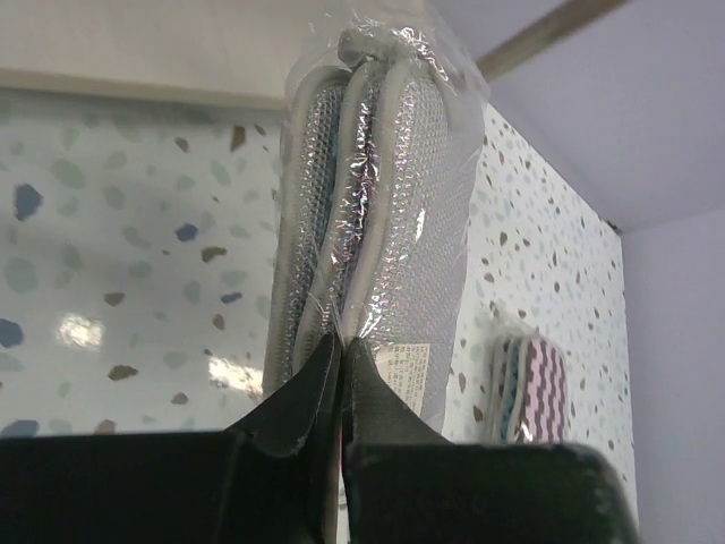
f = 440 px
Camera-to-surface at (x=119, y=99) range?
a) 574 mm
b) 1144 mm
c) 289 mm
Answer:
c
How far into the scene is the pack seen at (x=373, y=194), counting from the camera?
a) 1054 mm
b) 142 mm
c) 277 mm
d) 540 mm
Answer:
b
ok so the surface at (x=244, y=117) and the surface at (x=648, y=116), which one is further away from the camera in this shot
a) the surface at (x=244, y=117)
b) the surface at (x=648, y=116)
Answer:
b
Looking at this photo, is the surface at (x=203, y=404) or the surface at (x=521, y=217) farther from where the picture was taken?
a) the surface at (x=203, y=404)
b) the surface at (x=521, y=217)
Answer:
b
